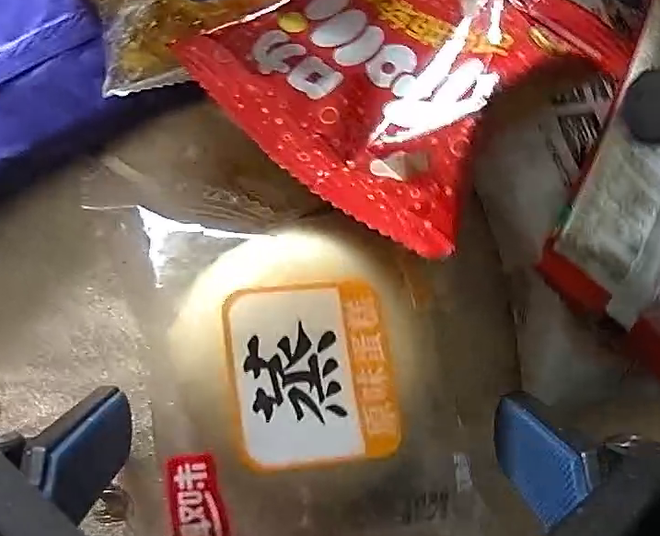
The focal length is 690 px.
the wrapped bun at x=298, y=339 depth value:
12.8 cm
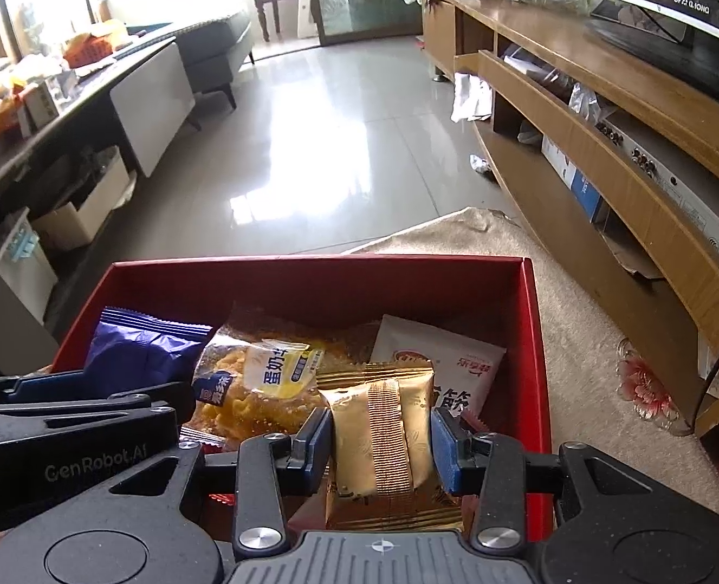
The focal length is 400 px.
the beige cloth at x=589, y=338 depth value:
23.1 cm
